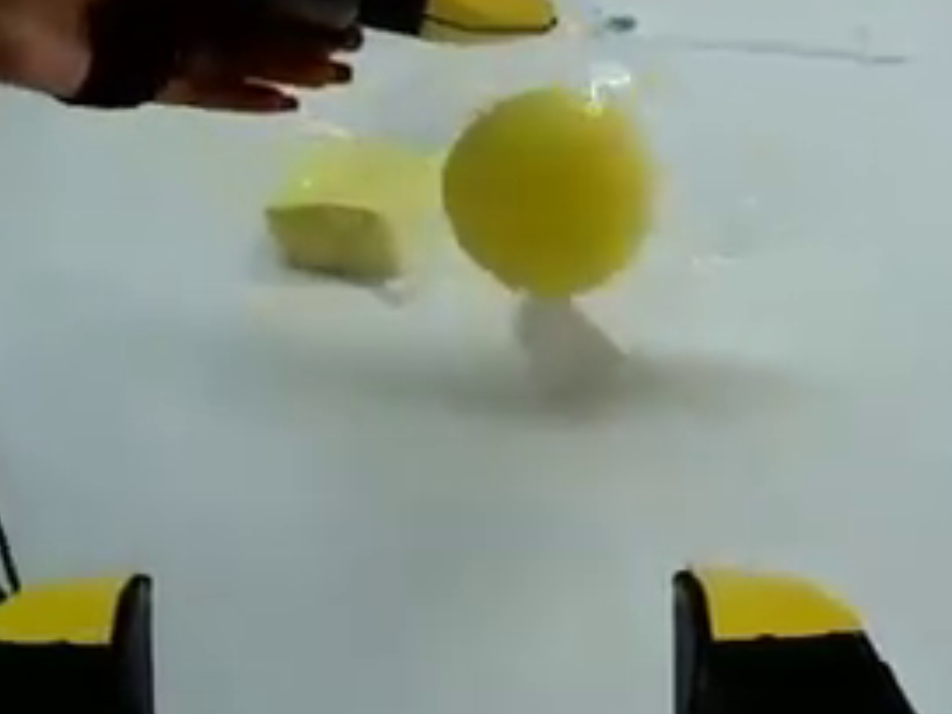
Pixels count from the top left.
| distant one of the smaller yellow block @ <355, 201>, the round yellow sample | smaller yellow block |
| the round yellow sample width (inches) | 3.0 |
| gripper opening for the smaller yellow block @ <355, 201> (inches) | 3.4 |
